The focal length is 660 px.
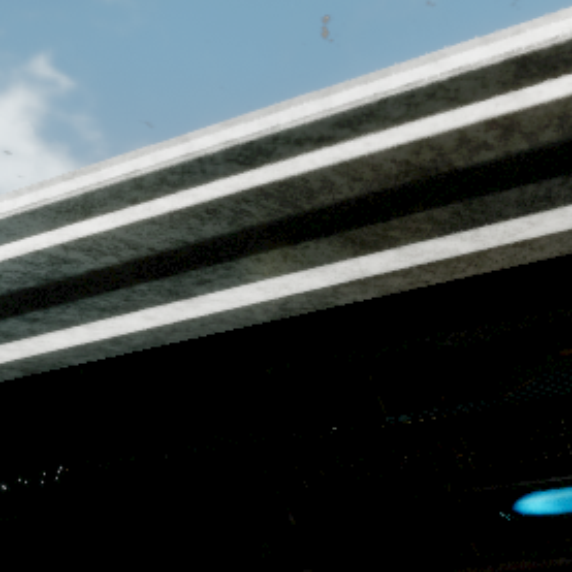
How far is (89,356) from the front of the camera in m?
1.41

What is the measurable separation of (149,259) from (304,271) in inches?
9.6

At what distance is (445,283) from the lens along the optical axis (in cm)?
115

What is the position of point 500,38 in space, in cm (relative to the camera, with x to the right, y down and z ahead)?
(21, -25, 64)

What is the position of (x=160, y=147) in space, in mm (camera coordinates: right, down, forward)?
(-143, -161, 788)

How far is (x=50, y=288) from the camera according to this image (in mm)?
1087

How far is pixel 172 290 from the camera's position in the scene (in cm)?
112

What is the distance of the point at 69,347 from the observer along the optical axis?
136 centimetres

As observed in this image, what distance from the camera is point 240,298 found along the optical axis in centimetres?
117

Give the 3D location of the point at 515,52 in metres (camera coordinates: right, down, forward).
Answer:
(0.23, -0.23, 0.63)

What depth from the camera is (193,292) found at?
44.6 inches

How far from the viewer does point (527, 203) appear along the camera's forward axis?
0.90 metres

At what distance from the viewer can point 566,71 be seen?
0.65 meters
